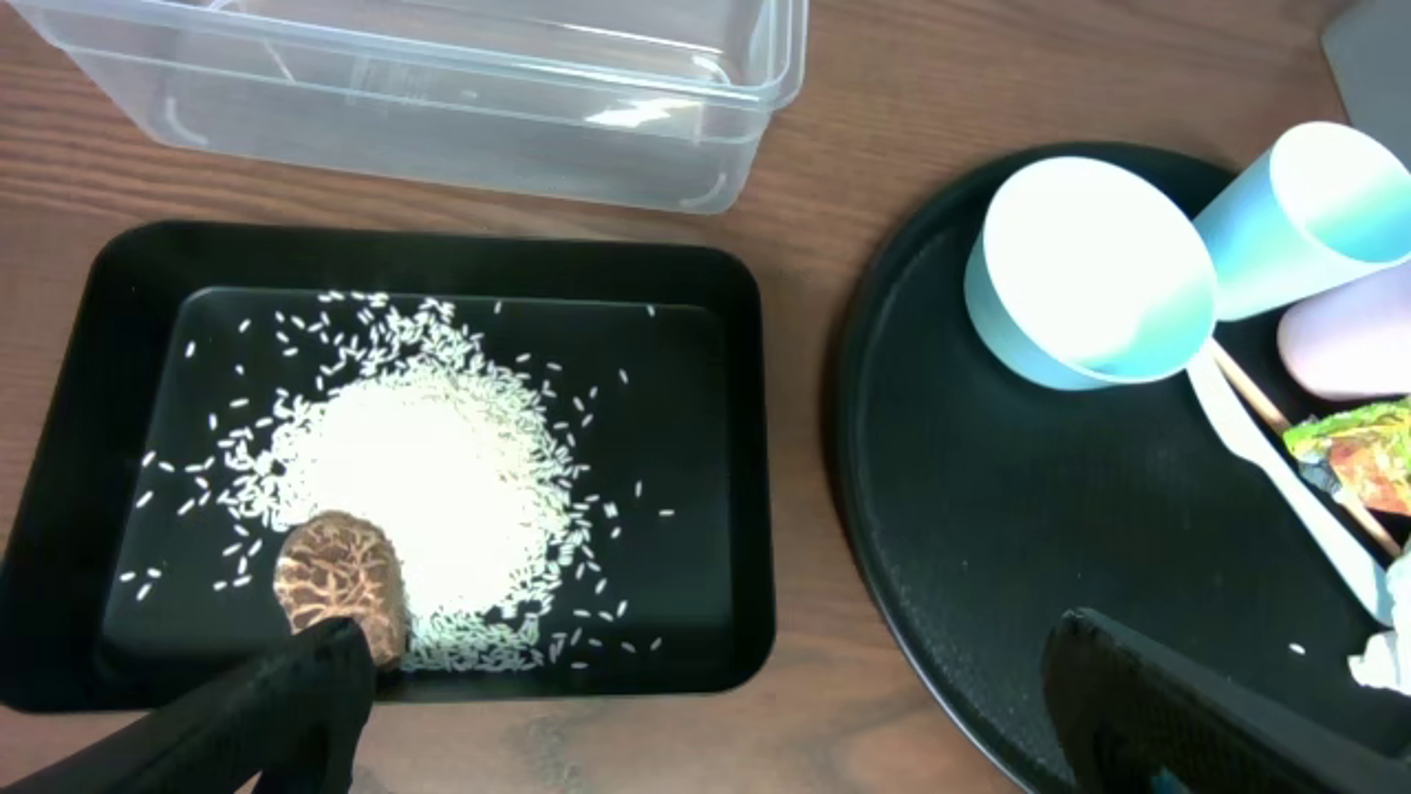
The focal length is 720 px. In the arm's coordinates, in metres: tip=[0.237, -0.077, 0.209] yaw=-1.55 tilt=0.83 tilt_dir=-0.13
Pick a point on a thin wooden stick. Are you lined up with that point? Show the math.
Thin wooden stick: pixel (1231, 371)
Spot straight below the gripper: (624, 661)
Error right in the image ≈ 0.311 m
Error up in the image ≈ 0.146 m
Image right, in the arm's axes = (cos(yaw), sin(yaw)) = (cos(-1.55), sin(-1.55)) = (0.021, -1.000)
Image up, in the arm's axes = (-sin(yaw), cos(yaw)) = (1.000, 0.021)
Move = error right · image right + error up · image up = 0.311 · (0.021, -1.000) + 0.146 · (1.000, 0.021) = (0.153, -0.308) m
New position = tip + move = (0.237, -0.077) + (0.153, -0.308) = (0.390, -0.385) m
Length of the move = √(0.153² + (-0.308)²) = 0.344 m
Lined up (within 0.02 m)? 0.344 ≥ 0.02, so no
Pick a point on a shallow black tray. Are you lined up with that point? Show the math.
Shallow black tray: pixel (1041, 503)
Spot straight below the gripper: (624, 661)
Error right in the image ≈ 0.195 m
Error up in the image ≈ 0.072 m
Image right, in the arm's axes = (cos(yaw), sin(yaw)) = (cos(-1.55), sin(-1.55)) = (0.021, -1.000)
Image up, in the arm's axes = (-sin(yaw), cos(yaw)) = (1.000, 0.021)
Move = error right · image right + error up · image up = 0.195 · (0.021, -1.000) + 0.072 · (1.000, 0.021) = (0.076, -0.193) m
New position = tip + move = (0.237, -0.077) + (0.076, -0.193) = (0.313, -0.270) m
Length of the move = √(0.076² + (-0.193)²) = 0.207 m
Lined up (within 0.02 m)? 0.207 ≥ 0.02, so no
